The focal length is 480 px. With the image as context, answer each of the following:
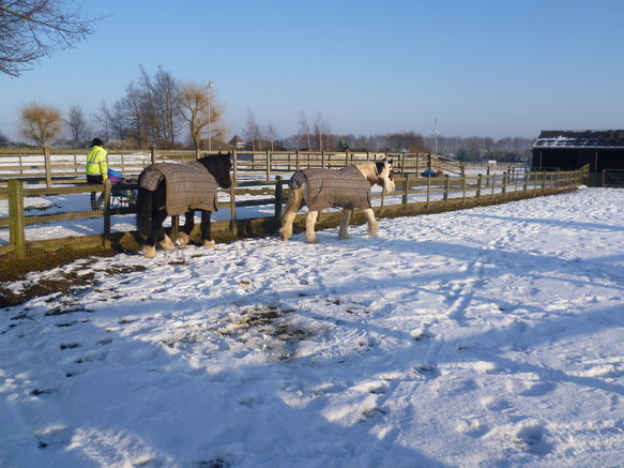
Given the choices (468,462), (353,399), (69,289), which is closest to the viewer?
(468,462)

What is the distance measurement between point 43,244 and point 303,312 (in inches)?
164

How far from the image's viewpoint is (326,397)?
3.17m

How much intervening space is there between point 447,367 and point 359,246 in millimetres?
4554

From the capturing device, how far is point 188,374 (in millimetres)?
3499

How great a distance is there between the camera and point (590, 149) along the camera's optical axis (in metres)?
33.3

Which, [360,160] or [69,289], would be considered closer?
[69,289]

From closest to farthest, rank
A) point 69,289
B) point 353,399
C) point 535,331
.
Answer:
1. point 353,399
2. point 535,331
3. point 69,289

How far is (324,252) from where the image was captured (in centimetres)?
763

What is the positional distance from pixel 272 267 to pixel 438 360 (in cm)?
324

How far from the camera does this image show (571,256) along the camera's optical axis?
7.66 meters

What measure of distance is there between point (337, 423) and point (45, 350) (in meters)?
2.46

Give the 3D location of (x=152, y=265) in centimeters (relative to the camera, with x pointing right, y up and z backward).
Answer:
(-219, -43, -668)

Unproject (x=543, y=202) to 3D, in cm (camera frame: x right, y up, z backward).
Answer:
(860, 116, -1780)

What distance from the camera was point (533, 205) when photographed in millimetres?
16844

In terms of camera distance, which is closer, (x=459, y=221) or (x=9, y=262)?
(x=9, y=262)

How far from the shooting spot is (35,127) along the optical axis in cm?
4771

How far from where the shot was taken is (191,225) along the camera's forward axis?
7.84 meters

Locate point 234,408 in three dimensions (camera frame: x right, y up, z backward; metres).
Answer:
(-0.48, -1.09, -3.03)

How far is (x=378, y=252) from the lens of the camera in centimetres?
767

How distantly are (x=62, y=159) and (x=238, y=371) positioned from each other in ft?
78.1

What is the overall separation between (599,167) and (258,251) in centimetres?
3515

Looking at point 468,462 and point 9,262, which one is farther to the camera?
point 9,262
